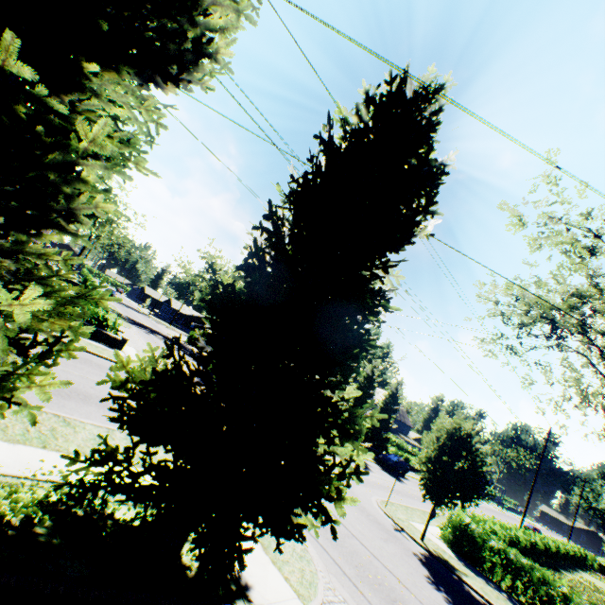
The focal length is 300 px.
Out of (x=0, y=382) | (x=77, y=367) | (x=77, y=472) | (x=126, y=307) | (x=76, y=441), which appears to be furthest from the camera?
(x=126, y=307)

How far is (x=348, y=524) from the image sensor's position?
12086mm

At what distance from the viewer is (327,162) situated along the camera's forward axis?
22.0ft

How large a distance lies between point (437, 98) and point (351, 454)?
8.77 meters

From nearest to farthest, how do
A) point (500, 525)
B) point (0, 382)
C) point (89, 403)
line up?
1. point (0, 382)
2. point (89, 403)
3. point (500, 525)

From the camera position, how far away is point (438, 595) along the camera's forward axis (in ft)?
33.5

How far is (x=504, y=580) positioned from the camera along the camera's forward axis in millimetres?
14531

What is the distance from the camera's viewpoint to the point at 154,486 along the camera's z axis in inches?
220

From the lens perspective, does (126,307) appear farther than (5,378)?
Yes

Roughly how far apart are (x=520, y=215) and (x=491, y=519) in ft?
70.1

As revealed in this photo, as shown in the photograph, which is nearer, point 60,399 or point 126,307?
point 60,399

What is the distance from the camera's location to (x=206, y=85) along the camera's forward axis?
488cm

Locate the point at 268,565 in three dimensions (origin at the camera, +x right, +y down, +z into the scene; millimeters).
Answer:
(-765, 6004, 6898)

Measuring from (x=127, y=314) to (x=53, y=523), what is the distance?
48.6 m

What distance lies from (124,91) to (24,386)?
3942 mm

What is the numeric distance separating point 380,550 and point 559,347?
18.2 metres

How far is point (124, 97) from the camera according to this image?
398cm

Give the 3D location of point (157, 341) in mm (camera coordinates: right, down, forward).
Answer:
(-16639, 4499, 34688)

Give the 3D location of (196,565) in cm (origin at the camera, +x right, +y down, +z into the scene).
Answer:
(-203, 501, 576)

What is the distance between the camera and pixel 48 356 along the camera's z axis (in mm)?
4484

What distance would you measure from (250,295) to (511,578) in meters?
18.5

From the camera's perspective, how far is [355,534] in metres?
11.5

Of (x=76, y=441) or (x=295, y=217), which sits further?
(x=76, y=441)
